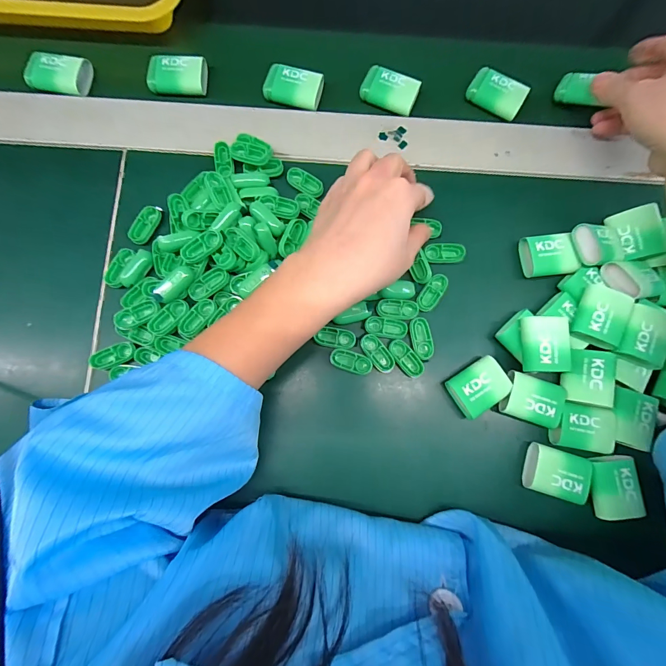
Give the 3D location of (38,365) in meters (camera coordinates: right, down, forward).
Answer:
(-0.242, 0.026, 0.285)

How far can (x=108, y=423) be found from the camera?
187 mm

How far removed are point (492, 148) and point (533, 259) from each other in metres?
0.115

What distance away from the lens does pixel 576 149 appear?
1.044ft

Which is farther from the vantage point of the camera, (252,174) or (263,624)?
(252,174)

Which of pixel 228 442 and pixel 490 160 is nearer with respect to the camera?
pixel 228 442

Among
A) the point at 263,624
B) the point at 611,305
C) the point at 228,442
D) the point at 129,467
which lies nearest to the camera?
the point at 263,624

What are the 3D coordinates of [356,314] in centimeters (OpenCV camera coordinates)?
(1.9, -1.5, 28.4)

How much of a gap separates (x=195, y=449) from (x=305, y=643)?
0.116 m

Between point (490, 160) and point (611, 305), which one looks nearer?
point (611, 305)

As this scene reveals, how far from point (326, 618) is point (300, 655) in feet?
0.069

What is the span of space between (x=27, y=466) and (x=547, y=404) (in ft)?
1.073

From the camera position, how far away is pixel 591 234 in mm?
276

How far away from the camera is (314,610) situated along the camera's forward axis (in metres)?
0.187

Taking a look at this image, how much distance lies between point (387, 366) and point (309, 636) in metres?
0.173

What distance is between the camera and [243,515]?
8.29 inches

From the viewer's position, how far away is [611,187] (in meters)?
0.313

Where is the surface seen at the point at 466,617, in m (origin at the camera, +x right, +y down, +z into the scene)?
(0.082, 0.174, 0.212)

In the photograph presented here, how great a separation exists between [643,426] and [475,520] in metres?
0.154

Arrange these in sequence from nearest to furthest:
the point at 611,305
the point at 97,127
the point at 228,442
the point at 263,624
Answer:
the point at 263,624 < the point at 228,442 < the point at 611,305 < the point at 97,127

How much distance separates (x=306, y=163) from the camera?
1.007 feet

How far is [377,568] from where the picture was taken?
22.4 cm

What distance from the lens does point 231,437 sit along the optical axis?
22.2 centimetres
